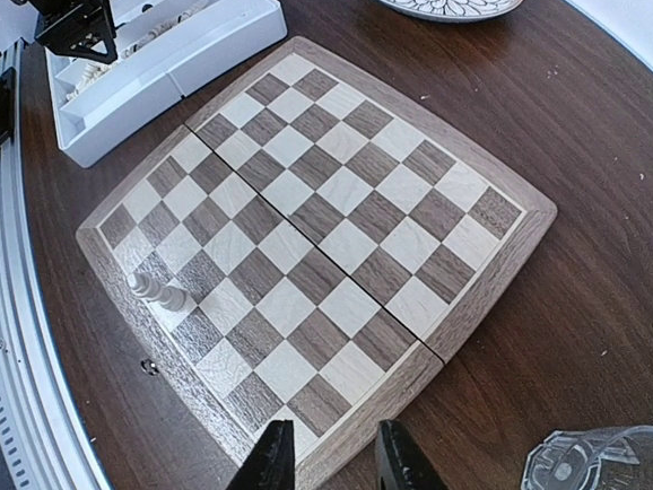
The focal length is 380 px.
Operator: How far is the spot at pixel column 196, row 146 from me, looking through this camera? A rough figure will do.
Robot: Estimated at 30 cm.
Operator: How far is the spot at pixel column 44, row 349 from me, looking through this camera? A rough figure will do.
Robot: Estimated at 29 cm.
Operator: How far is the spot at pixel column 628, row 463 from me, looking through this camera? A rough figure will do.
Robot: Estimated at 15 cm.
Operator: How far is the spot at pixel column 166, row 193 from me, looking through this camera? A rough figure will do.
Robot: Estimated at 29 cm.
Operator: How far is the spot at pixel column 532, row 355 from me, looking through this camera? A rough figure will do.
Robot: Estimated at 24 cm.
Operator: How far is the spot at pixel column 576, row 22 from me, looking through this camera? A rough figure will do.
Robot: Estimated at 34 cm.
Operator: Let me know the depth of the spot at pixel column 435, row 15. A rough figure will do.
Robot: The camera is 32 cm from the spot at pixel column 435, row 15.
